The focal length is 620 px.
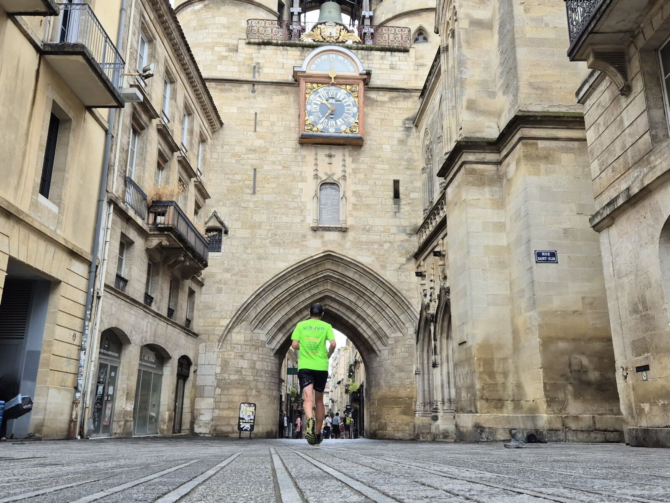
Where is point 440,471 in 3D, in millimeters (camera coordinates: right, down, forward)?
(440, 915, 2566)

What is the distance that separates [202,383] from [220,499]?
57.3 feet

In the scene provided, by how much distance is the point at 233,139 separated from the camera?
2034 centimetres

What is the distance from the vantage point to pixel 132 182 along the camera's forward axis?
13.2 m

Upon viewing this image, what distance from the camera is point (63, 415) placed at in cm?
1003

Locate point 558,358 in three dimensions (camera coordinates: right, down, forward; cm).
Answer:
(354, 170, 977)

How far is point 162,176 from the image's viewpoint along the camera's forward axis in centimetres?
1598

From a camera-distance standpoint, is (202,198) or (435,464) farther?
(202,198)

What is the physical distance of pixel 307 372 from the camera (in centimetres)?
709

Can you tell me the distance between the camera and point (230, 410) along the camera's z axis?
59.8 feet

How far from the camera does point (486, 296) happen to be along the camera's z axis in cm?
1120

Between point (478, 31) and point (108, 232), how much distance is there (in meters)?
8.51

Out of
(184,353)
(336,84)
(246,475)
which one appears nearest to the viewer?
(246,475)

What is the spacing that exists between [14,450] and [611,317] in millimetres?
6846

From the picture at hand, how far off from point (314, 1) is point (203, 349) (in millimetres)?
16838

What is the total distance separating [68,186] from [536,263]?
7918mm

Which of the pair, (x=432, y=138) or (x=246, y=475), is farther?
(x=432, y=138)

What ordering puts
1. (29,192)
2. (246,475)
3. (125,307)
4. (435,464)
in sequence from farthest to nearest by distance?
(125,307) → (29,192) → (435,464) → (246,475)

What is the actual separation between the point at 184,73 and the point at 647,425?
583 inches

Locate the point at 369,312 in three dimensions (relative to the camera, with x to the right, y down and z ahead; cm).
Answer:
(111, 197, 1975)

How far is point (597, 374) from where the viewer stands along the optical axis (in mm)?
9750

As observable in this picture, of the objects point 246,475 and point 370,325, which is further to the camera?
point 370,325

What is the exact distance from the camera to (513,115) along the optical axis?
11336mm
